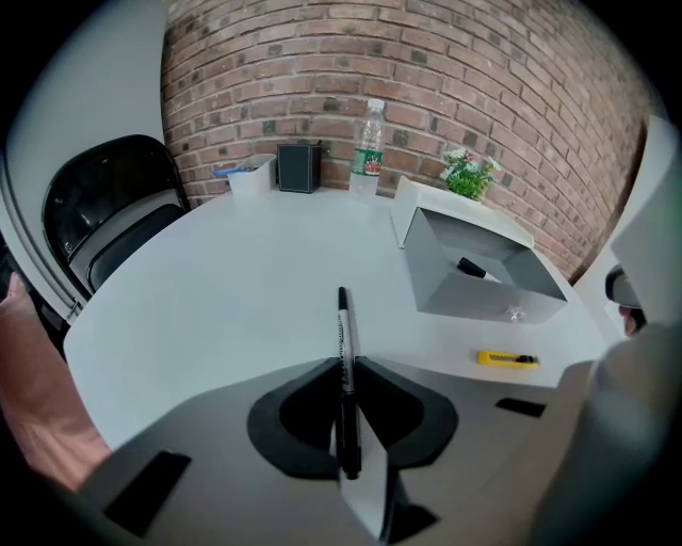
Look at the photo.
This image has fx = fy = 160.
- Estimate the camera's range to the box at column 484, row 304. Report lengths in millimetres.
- Looks like 128 millimetres.
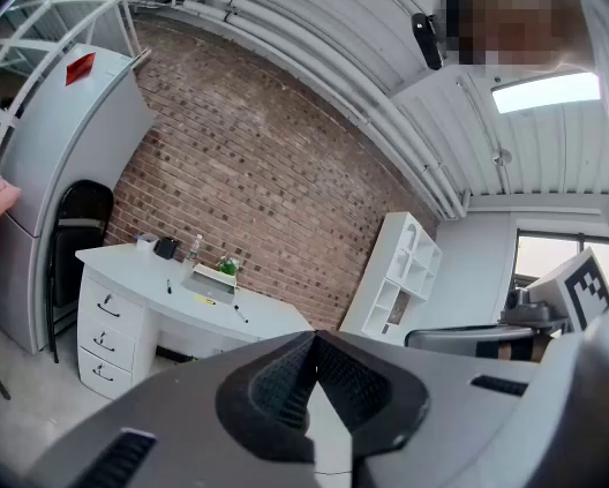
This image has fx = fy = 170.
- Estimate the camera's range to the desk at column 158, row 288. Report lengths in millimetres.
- Looks like 581 millimetres.
